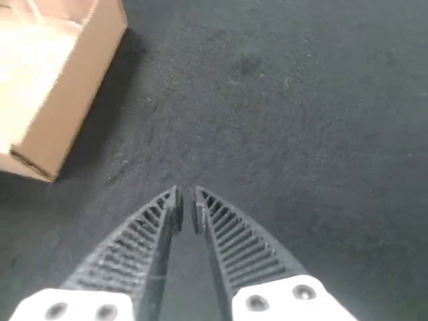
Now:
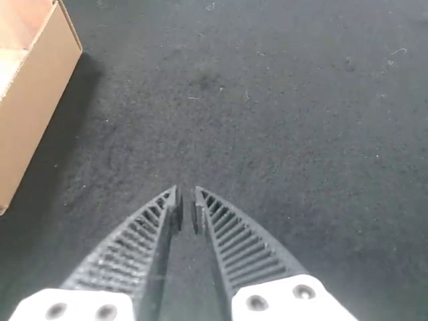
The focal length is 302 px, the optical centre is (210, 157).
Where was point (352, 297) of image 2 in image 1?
[367, 288]
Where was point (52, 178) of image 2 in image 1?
[99, 151]
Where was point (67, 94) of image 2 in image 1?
[113, 69]
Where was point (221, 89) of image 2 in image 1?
[262, 75]
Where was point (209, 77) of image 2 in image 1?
[251, 62]
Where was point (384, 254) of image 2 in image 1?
[403, 252]
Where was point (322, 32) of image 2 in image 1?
[370, 20]
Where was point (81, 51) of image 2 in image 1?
[125, 26]
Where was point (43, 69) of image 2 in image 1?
[94, 46]
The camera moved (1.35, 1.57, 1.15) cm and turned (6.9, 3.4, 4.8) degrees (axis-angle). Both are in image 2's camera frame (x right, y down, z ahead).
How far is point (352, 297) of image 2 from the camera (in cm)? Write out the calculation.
Same point in image 1: (367, 288)
Lens distortion: small
Without the rotation = (367, 288) rotated by (-6.9, -3.4, -4.8) degrees = (365, 315)
Shift in y = 315 - 297 = 18 px
Pixels from centre = 315 - 157 = 158 px
Depth = (focal length × move down - pixels from centre × move ahead) / shift = (302 × 1.57 - 158 × 1.15) / 18 = (474.14 - 181.7) / 18 = 292.44 / 18 = 16.2 cm
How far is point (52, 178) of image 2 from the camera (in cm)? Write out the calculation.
Same point in image 1: (99, 151)
Lens distortion: small
Without the rotation = (99, 151) rotated by (-6.9, -3.4, -4.8) degrees = (79, 198)
Shift in x = 79 - 52 = 27 px
Pixels from centre = 79 - 210 = -131 px
Depth = (focal length × move right - pixels from centre × move ahead) / shift = (302 × 1.35 - (-131) × 1.15) / 27 = (407.7 - (-150.65)) / 27 = 558.35 / 27 = 20.7 cm
